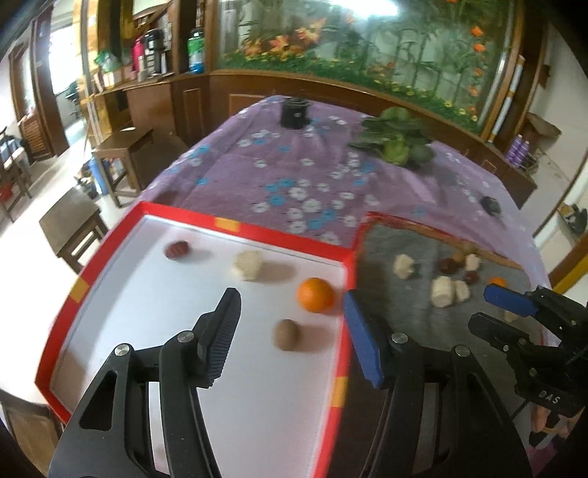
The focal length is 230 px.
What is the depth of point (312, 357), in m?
0.17
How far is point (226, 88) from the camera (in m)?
1.10
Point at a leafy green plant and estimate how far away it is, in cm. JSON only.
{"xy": [397, 143], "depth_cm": 37.5}
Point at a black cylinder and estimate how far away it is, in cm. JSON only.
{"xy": [295, 112], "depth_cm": 43.1}
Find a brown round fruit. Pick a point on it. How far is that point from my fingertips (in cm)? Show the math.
Where the fingertips would meet: at (290, 299), depth ≈ 13.1 cm
Brown round fruit: at (286, 334), depth ≈ 16.5 cm
Ahead = object depth - fingertip depth = 16.5 - 13.1 = 3.4 cm
Right of the fingertips ≈ -0.4 cm
Down from the fingertips ≈ 3.8 cm
Distance = √(ahead² + right² + down²) = √(3.4² + (-0.4)² + 3.8²) = 5.1 cm
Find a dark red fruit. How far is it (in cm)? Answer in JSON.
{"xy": [177, 250], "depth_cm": 21.6}
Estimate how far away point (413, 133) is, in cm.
35.4
